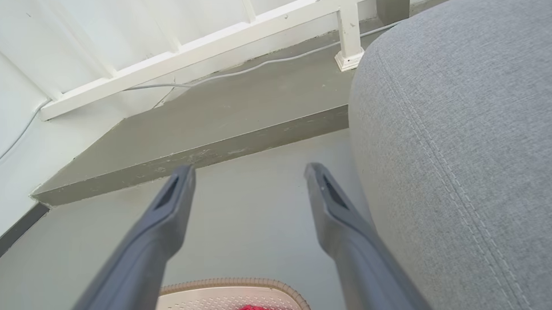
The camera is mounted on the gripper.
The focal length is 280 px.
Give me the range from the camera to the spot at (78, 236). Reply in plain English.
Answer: Maybe 71.2 cm.
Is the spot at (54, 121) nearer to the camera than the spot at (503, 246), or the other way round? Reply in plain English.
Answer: Closer: the spot at (503, 246)
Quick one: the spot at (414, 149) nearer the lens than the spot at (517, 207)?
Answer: No.
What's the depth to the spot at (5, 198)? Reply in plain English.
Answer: 71.7 cm, roughly.
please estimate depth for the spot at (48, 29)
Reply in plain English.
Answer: Somewhere near 66.0 cm.
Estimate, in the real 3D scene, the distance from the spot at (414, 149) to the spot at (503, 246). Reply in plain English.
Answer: approx 9.4 cm
